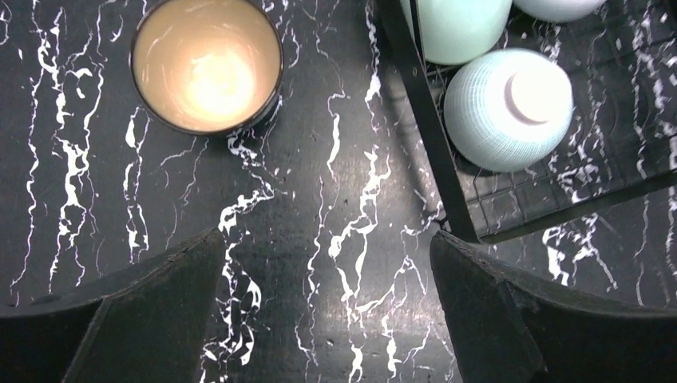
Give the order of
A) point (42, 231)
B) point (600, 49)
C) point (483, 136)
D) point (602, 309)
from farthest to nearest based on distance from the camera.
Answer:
point (600, 49) → point (42, 231) → point (483, 136) → point (602, 309)

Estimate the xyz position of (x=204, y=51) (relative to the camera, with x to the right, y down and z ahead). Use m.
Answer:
(-0.101, -0.114, 0.272)

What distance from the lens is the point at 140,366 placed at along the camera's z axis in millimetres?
84

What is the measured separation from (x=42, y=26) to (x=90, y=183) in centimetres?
16.2

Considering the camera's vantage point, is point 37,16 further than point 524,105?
Yes

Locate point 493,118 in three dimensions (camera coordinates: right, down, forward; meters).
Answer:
(0.131, -0.062, 0.278)

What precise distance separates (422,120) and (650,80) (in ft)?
0.876

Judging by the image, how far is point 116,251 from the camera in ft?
1.064

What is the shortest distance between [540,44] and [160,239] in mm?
431

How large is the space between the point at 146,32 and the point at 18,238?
23.1cm

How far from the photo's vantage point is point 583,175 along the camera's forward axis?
34.9 centimetres

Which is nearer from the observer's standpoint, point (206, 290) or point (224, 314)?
point (206, 290)

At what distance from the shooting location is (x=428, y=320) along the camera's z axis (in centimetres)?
33.2

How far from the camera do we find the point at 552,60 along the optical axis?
0.356 m

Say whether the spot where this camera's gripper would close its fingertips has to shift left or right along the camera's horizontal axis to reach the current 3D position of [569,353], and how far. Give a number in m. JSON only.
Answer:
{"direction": "right", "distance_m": 0.046}

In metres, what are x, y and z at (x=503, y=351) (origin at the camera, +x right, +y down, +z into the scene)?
(0.044, 0.040, 0.087)

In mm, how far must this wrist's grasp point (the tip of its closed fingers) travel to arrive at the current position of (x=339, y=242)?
187

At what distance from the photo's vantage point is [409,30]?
275 mm

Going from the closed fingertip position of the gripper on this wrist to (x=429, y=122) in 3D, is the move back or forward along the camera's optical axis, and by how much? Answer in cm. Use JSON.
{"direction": "forward", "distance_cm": 14.2}

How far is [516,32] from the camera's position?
35.6 centimetres

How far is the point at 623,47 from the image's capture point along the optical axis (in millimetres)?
360

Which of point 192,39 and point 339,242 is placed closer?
point 192,39

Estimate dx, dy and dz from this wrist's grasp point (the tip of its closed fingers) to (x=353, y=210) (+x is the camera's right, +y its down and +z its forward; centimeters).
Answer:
(2.3, -0.3, 18.7)

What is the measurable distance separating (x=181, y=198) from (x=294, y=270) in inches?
5.06

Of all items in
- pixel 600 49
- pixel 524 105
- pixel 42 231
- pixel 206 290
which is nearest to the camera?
pixel 206 290

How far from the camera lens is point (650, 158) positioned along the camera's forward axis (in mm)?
352

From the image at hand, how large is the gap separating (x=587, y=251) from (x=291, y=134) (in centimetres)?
31.9
